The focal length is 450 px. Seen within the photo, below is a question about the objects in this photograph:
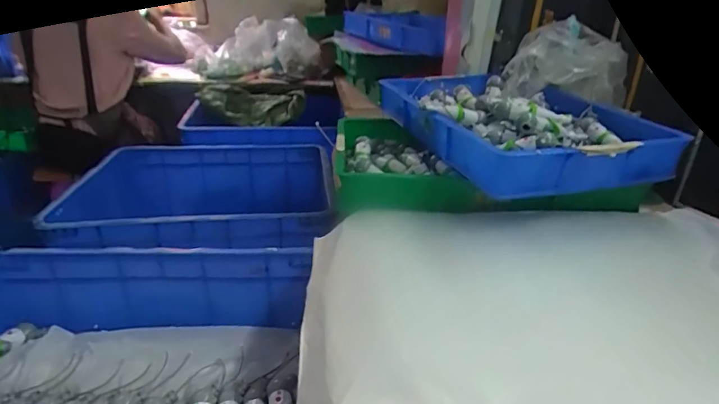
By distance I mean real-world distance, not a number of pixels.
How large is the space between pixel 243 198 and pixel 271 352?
696mm

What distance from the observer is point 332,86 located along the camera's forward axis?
6.731 ft

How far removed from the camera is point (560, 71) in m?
0.95

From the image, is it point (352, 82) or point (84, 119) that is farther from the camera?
point (352, 82)

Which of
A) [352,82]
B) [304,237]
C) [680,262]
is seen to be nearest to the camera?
[680,262]

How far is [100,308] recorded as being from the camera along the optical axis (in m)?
0.78

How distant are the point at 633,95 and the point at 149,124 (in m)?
1.46

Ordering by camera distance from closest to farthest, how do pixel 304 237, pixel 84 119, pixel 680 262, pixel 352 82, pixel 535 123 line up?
pixel 680 262
pixel 535 123
pixel 304 237
pixel 84 119
pixel 352 82

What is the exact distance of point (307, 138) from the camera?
1.43m

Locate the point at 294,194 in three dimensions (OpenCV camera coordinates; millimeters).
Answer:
(-204, -22, 1411)

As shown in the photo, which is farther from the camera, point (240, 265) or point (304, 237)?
point (304, 237)

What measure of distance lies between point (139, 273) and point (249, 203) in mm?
643

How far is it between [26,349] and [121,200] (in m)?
0.61

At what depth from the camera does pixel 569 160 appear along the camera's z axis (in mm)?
673

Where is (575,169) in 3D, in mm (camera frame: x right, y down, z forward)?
(330, -49, 685)

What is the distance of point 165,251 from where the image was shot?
745mm

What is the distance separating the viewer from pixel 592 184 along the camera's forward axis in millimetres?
717

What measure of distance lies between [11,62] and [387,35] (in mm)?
1391

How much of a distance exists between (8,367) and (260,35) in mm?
1808

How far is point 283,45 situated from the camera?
2303 millimetres

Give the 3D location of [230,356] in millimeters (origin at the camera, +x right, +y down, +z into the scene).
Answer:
(-219, 262, 762)

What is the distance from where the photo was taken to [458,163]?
0.81 meters
